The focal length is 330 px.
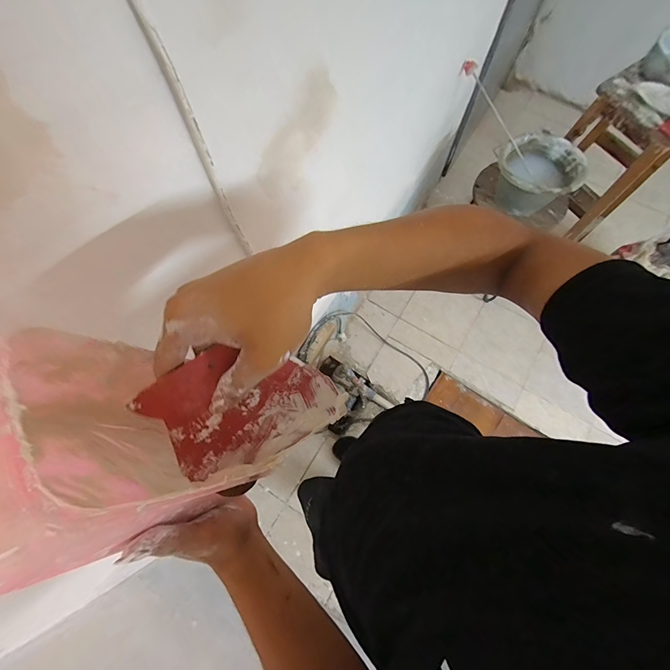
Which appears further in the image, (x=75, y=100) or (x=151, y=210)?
(x=151, y=210)

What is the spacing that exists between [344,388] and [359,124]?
1.29 metres

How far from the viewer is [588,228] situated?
1.32 meters

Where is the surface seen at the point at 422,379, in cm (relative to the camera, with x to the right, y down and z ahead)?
(35.5, 18.2, 133.0)

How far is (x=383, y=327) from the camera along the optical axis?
1.38 meters

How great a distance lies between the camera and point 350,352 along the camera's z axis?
1.37 meters

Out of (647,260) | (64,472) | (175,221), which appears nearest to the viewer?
(64,472)

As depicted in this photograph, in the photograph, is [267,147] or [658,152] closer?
[267,147]

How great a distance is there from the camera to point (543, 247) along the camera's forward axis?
0.26m

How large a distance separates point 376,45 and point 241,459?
1674mm

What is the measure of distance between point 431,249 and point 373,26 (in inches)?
60.50

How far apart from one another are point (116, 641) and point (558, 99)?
2425mm

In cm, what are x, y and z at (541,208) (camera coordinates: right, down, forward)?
(64.3, -39.5, 102.3)

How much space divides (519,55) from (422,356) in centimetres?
154.2

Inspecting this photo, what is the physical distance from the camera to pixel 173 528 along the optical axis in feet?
0.66

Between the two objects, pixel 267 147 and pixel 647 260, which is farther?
pixel 647 260

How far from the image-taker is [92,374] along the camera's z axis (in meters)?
0.21

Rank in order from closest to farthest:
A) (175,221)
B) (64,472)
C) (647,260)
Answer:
(64,472) → (175,221) → (647,260)

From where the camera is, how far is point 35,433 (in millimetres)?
200

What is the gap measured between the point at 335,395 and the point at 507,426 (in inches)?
49.67

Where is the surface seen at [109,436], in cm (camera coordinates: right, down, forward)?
(-17.0, 7.6, 24.6)

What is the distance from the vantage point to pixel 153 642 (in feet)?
1.99

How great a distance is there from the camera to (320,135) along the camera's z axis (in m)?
0.46
